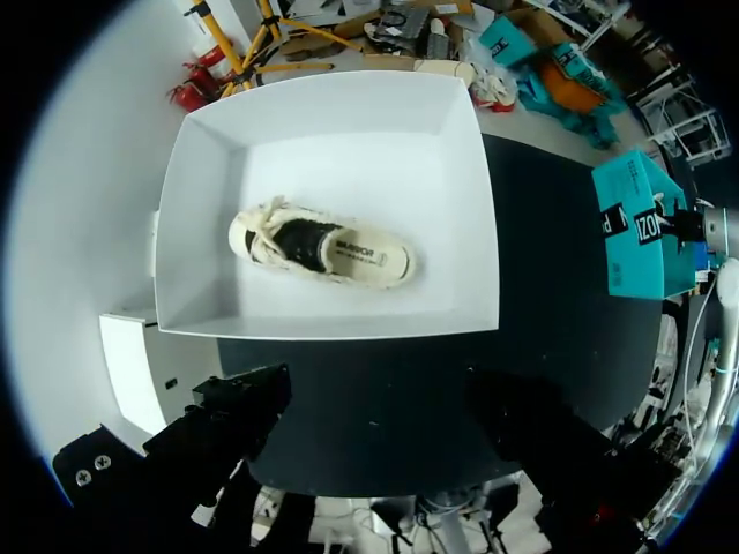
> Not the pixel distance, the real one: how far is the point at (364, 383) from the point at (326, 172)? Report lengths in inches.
12.8 inches
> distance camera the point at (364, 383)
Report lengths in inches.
13.6 inches
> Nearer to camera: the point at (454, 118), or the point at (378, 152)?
the point at (454, 118)
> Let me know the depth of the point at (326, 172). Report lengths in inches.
13.5 inches
